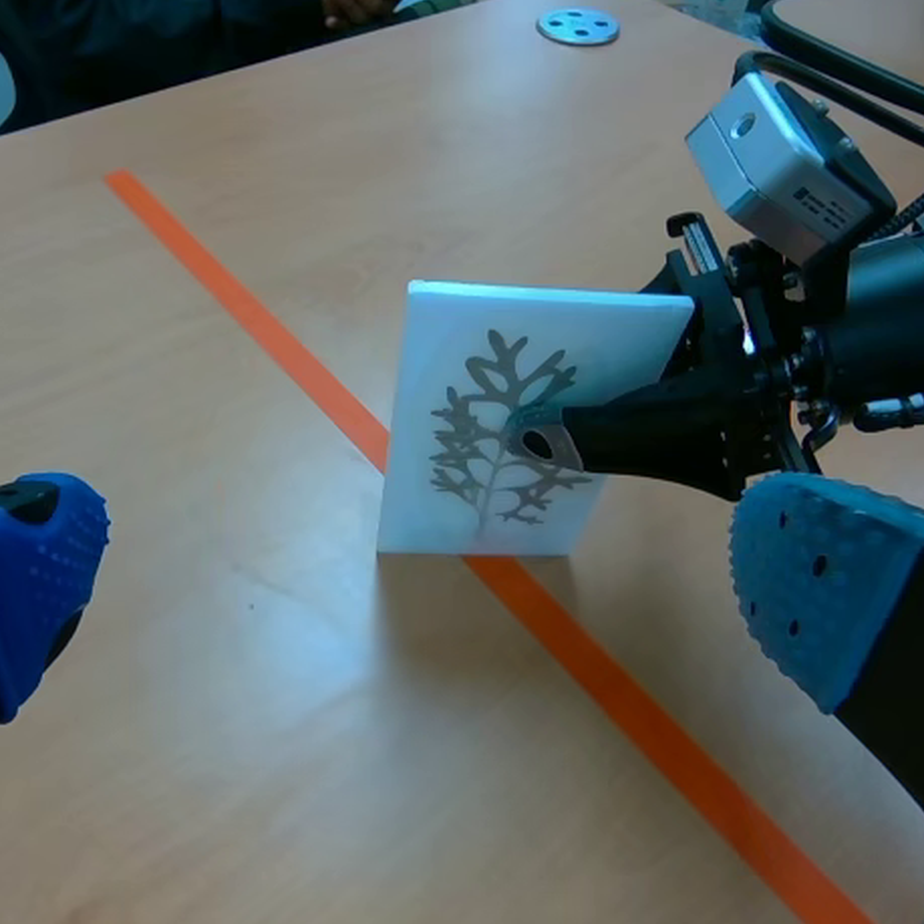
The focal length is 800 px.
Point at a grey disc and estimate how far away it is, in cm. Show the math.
Position in the image: (576, 27)
Edges: (538, 27), (619, 27)
Size in pixels = 619 - 538 = 81 px
Real size ≈ 7.2 cm
Distance = focal length · real size / size in pixels = 800 · 7.2 / 81 = 71.1 cm
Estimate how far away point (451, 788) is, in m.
0.291
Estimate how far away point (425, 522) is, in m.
0.336
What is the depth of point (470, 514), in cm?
33.1
